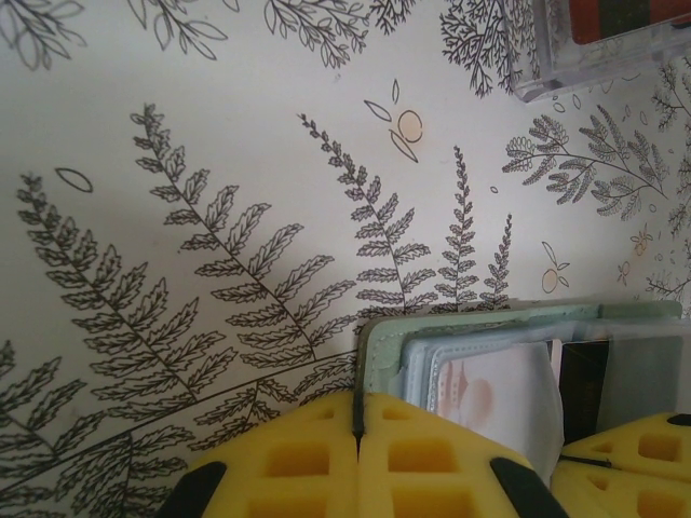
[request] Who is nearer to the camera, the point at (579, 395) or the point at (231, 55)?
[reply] The point at (231, 55).
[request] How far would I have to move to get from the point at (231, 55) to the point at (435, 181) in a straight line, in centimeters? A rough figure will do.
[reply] 5 cm.
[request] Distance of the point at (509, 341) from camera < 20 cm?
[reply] Yes.
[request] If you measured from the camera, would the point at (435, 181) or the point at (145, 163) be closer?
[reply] The point at (145, 163).
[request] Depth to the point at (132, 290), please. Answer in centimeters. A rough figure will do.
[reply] 7 cm.
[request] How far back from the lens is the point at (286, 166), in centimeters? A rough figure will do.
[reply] 8 cm.
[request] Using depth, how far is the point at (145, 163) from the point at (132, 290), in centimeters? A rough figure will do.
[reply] 2 cm.
